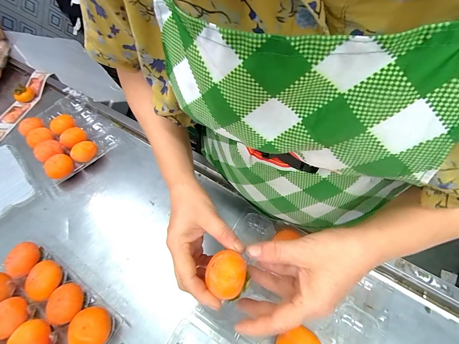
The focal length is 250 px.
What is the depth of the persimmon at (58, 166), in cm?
49.5
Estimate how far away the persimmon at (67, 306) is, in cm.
35.2
